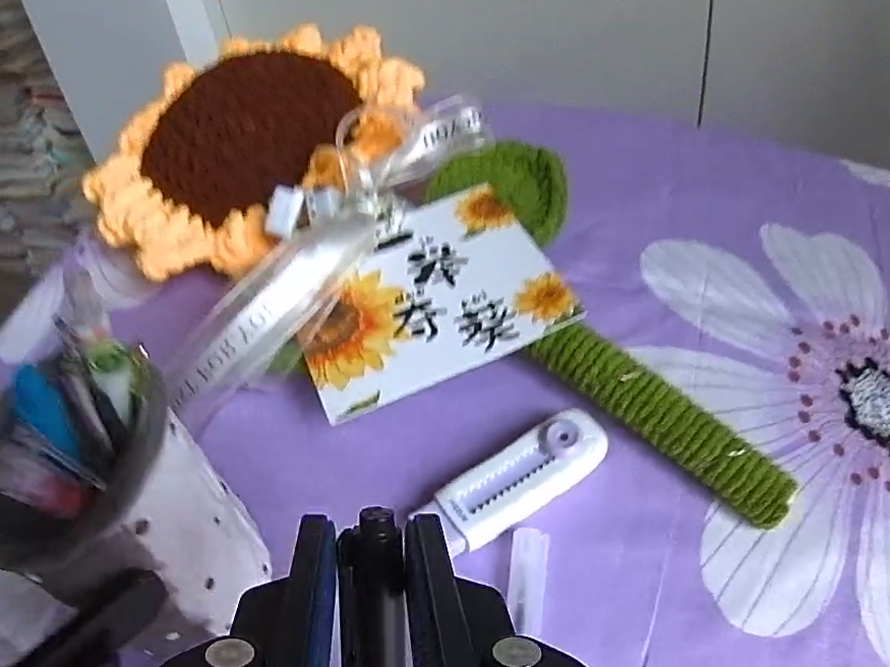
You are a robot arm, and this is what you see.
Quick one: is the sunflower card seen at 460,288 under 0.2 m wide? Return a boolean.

True

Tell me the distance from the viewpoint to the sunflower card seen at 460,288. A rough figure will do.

About 26 cm

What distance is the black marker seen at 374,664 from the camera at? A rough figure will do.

About 11 cm

